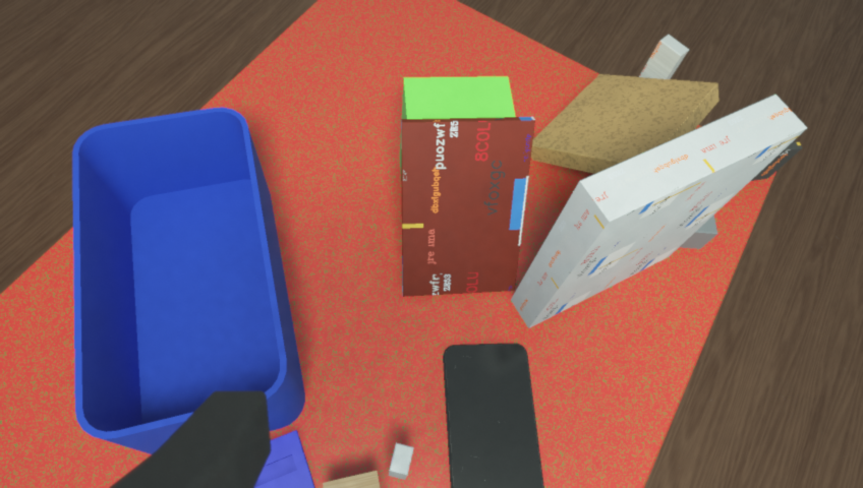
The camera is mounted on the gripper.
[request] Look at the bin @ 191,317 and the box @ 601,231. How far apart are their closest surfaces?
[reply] 0.20 m
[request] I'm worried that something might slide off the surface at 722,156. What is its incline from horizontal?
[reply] 0 deg
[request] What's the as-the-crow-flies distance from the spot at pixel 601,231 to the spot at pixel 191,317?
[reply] 0.36 m
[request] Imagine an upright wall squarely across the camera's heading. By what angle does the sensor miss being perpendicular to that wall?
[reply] 26 deg
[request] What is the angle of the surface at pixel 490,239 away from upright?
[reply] 32 deg
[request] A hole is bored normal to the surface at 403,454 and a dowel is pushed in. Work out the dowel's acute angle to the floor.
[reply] 90 deg
